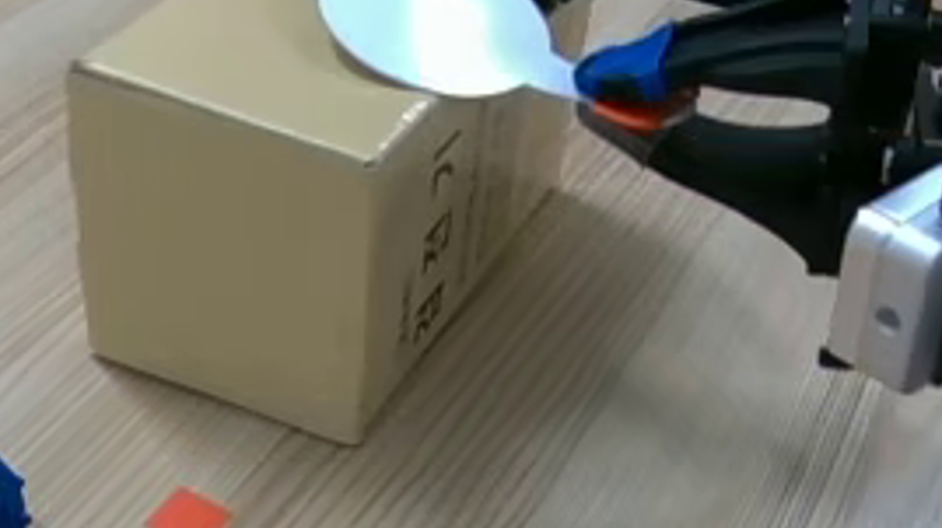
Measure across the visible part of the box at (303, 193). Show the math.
Real span: about 13.0 cm
Edge pixels: (157, 8), (426, 348)
Apparent span = sqrt((426 - 157)^2 + (348 - 8)^2) = 434 px
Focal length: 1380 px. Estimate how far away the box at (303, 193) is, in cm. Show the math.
Distance from the camera = focal length * real span / apparent span = 1380 * 13.0 / 434 = 41.3 cm
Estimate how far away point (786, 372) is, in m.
0.47
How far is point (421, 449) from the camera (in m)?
0.43
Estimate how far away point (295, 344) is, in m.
0.41
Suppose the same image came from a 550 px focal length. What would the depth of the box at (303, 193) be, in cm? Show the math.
Distance from the camera = focal length * real span / apparent span = 550 * 13.0 / 434 = 16.5 cm
